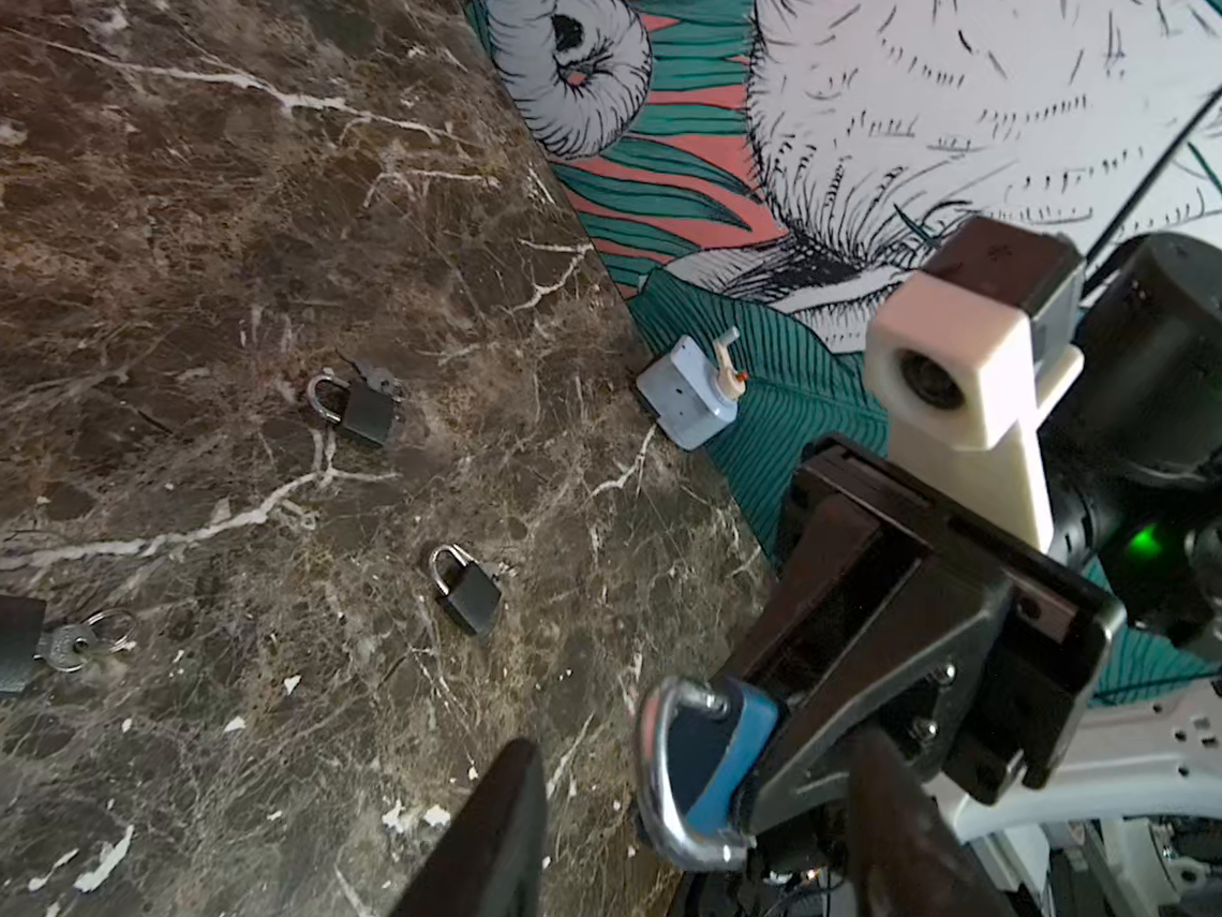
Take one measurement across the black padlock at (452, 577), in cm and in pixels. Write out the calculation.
Real size ≈ 5.1 cm
Opposite edges: (431, 555), (492, 617)
Size in the image = √((492 - 431)² + (617 - 555)²) = 87 px
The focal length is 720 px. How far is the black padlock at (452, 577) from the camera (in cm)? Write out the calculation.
Depth = focal length × real size / size in the image = 720 × 5.1 / 87 = 42.2 cm
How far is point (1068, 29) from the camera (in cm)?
61.6
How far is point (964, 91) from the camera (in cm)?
65.8
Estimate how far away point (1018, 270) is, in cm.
16.8
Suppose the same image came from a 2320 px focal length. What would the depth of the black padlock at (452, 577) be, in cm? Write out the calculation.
Depth = focal length × real size / size in the image = 2320 × 5.1 / 87 = 136.0 cm
